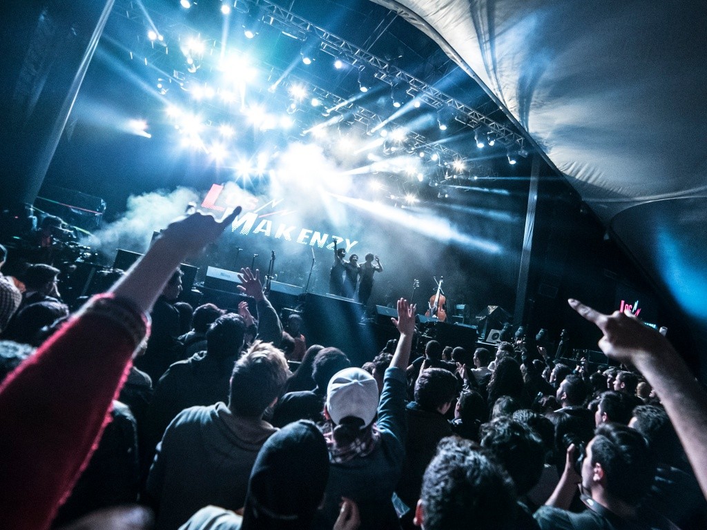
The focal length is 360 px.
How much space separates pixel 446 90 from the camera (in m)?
9.23

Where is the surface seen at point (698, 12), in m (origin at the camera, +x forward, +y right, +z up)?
(3.04, 2.94, 2.15)

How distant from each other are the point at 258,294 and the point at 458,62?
176 inches

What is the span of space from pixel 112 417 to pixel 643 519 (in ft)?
8.31

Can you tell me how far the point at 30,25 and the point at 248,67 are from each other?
529 cm

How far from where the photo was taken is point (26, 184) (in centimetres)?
534

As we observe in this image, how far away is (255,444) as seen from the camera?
5.19 ft

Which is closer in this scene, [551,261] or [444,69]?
[444,69]

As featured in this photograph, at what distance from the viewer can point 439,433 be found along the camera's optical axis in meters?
2.30

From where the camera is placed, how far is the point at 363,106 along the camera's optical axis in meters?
10.8

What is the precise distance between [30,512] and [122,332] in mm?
214

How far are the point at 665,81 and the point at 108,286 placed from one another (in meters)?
6.43

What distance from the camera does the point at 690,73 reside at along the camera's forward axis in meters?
3.64

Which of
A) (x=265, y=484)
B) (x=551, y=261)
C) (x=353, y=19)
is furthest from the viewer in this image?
(x=551, y=261)

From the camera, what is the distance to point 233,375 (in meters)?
1.71

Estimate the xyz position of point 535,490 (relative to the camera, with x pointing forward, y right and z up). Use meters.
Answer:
(2.13, 1.09, -1.35)

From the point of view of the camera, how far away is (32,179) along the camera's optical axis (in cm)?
540

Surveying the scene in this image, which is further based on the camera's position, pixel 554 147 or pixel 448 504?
pixel 554 147

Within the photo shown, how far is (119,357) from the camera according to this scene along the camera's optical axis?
1.65 feet

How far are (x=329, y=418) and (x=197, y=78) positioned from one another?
12.1m

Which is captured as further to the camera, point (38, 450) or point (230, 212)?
point (230, 212)

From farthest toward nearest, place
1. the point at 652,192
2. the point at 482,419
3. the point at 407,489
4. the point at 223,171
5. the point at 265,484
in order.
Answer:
1. the point at 223,171
2. the point at 652,192
3. the point at 482,419
4. the point at 407,489
5. the point at 265,484

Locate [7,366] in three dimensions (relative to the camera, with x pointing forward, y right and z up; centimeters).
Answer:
(124, -121, -36)
